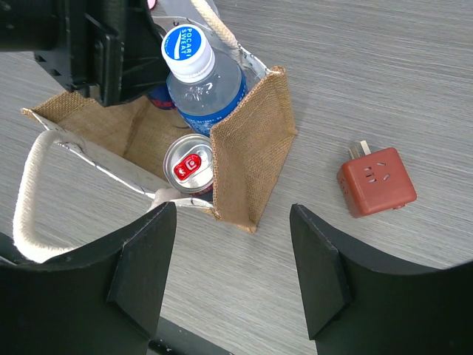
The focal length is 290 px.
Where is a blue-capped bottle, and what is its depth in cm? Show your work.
Pixel: (205, 80)
Edges: (162, 45), (230, 111)
Size in the image = sqrt((230 - 162)^2 + (111 - 45)^2) = 95 px
True size ≈ 6.5 cm
Depth = focal length * true size / size in the image = 290 * 6.5 / 95 = 19.8 cm
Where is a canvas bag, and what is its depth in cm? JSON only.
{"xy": [127, 138], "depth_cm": 37.5}
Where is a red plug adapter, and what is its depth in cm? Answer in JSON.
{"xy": [375, 183], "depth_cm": 28.1}
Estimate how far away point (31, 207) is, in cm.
17.0
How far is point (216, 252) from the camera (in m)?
0.357
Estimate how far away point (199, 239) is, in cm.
36.4
